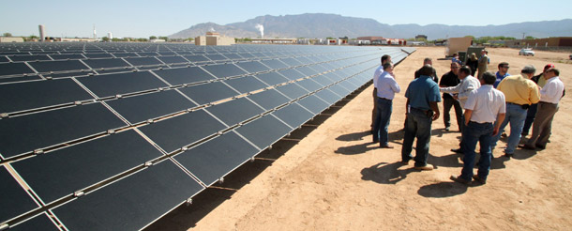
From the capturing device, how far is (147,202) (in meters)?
4.18

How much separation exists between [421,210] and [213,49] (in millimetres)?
27382

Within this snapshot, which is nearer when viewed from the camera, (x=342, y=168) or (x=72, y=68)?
(x=342, y=168)

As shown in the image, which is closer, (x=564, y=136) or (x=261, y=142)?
(x=261, y=142)

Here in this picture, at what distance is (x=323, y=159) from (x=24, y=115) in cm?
636

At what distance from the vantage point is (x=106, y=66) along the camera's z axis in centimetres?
1150

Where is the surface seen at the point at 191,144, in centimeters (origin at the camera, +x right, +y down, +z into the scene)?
(-183, 56, 562)

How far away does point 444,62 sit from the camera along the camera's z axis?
43.7 meters

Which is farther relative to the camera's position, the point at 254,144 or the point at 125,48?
the point at 125,48

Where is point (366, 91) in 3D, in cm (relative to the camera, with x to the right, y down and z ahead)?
(521, -155, 1880)

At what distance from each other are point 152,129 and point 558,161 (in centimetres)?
1060

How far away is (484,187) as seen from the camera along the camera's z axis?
21.9 feet

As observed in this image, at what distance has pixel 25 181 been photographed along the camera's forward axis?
11.4ft

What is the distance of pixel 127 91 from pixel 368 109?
35.0ft

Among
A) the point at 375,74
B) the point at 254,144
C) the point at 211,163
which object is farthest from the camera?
the point at 375,74

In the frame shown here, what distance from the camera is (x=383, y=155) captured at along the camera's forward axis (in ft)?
27.7

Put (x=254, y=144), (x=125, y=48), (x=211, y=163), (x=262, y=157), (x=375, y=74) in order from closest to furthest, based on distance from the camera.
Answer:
(x=211, y=163) < (x=254, y=144) < (x=262, y=157) < (x=375, y=74) < (x=125, y=48)

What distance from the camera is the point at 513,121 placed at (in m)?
8.17

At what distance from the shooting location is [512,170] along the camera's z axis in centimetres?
754

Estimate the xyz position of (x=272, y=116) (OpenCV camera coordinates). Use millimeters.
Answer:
(-391, 40, 8320)

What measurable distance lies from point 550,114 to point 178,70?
37.5ft

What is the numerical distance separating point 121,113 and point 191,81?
3328 mm

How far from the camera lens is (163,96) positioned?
675 cm
